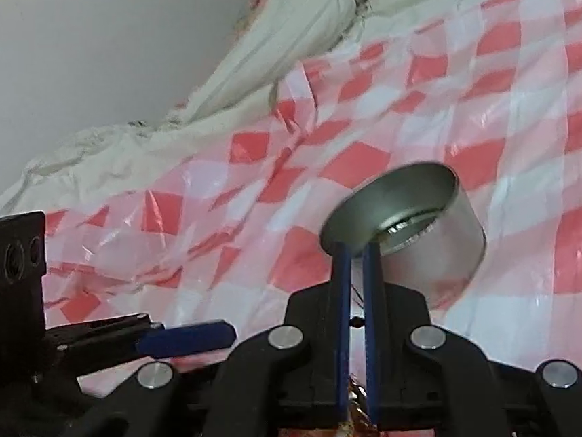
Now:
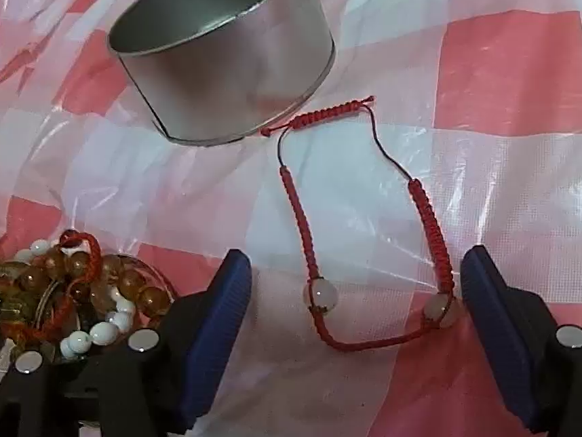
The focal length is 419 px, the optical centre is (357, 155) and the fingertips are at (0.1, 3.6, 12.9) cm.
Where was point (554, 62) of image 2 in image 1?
out of view
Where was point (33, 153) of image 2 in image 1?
[252, 320]
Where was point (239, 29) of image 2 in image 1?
[421, 242]
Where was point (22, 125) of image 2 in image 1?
[236, 296]
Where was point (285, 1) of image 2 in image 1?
[450, 217]
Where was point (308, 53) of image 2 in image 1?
[468, 249]
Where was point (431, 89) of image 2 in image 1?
[551, 267]
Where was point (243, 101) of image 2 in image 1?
[425, 287]
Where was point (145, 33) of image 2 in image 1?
[343, 234]
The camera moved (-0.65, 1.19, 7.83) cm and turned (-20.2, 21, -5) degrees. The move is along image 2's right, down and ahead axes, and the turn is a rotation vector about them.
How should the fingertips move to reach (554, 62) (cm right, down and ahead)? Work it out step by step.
Match in image 1: out of view, so can't triangulate
Depth by eye ≈ 13.8 cm
Right of the camera ≈ 7.2 cm
Down from the camera ≈ -3.4 cm
Offset = (right, down, depth) - fingertips = (7.2, -3.4, 13.8) - (0.1, 3.6, 12.9) = (7.1, -7.0, 0.9) cm
Between the fingers? no
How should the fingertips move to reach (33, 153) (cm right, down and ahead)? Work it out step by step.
Match in image 1: (252, 320)
Lens distortion: too large to triangulate
Depth by eye ≈ 18.3 cm
Right of the camera ≈ -18.2 cm
Down from the camera ≈ -0.1 cm
Offset = (right, down, depth) - fingertips = (-18.2, -0.1, 18.3) - (0.1, 3.6, 12.9) = (-18.3, -3.7, 5.4) cm
Between the fingers? no
